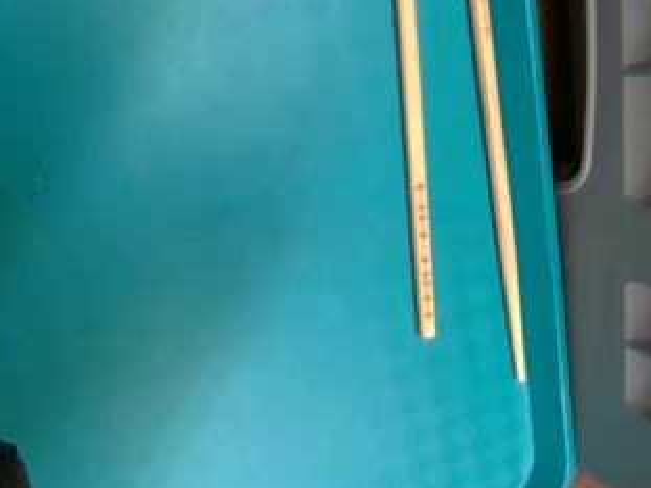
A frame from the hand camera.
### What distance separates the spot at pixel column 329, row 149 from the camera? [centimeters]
28

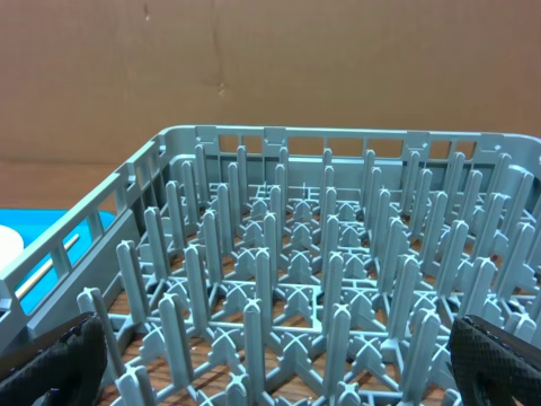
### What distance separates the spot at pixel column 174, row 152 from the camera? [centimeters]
50

